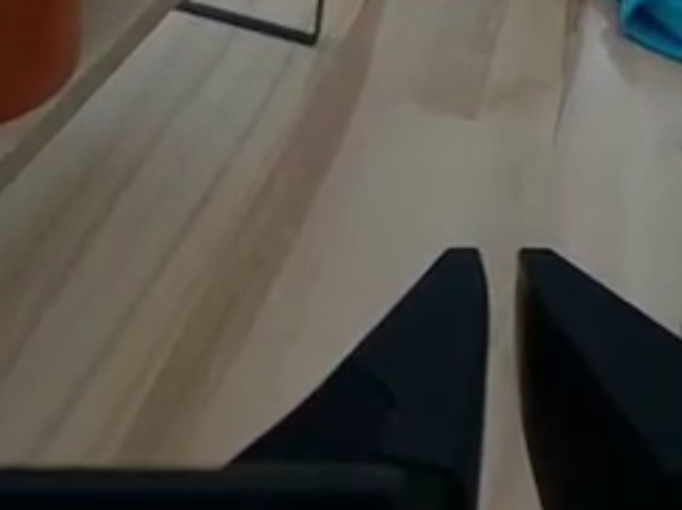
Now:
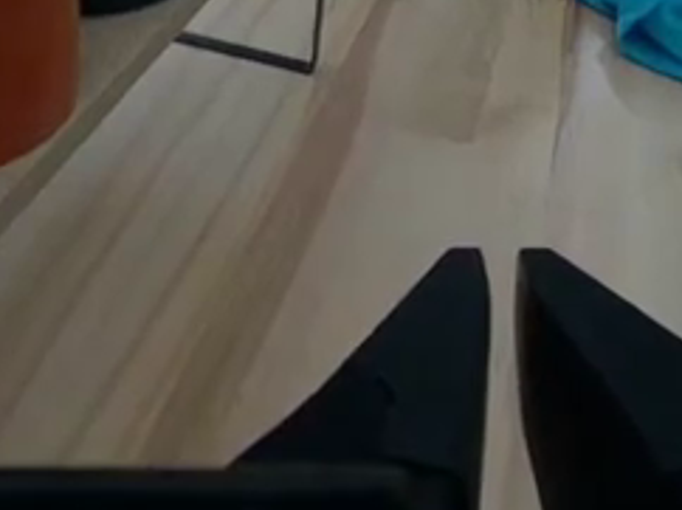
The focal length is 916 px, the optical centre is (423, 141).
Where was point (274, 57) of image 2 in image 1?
[276, 28]
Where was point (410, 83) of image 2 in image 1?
[412, 57]
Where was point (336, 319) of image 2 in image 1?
[334, 291]
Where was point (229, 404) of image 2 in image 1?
[225, 372]
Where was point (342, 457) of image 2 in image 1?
on the gripper
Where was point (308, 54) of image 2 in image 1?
[311, 26]
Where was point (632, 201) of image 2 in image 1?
[633, 181]
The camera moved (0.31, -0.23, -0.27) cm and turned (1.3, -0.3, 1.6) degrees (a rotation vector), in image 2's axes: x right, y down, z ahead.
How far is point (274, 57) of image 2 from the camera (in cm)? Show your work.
Match in image 1: (276, 28)
Lens distortion: small
With the camera's turn undone = (276, 28) rotated by (-1.3, 0.3, -1.6) degrees = (278, 53)
Disparity in x = 278 - 274 = 4 px, too small to triangulate
Estimated depth ≈ 57.8 cm
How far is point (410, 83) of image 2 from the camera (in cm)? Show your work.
Match in image 1: (412, 57)
Lens distortion: small
With the camera's turn undone = (412, 57) rotated by (-1.3, 0.3, -1.6) degrees = (415, 78)
Disparity in x = 415 - 410 = 5 px, too small to triangulate
Estimated depth ≈ 58.1 cm
